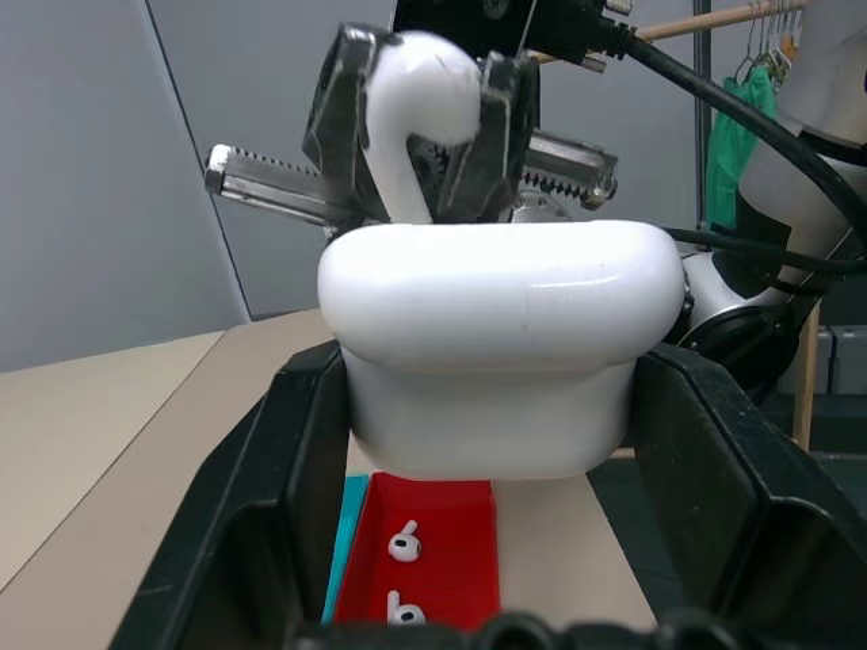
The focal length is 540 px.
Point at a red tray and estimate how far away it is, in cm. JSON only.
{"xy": [453, 581], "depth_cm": 27.7}
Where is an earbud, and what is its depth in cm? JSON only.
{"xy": [404, 547], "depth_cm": 29.3}
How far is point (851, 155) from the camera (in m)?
0.222
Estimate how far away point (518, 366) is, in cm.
7.6
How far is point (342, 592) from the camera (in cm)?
25.3
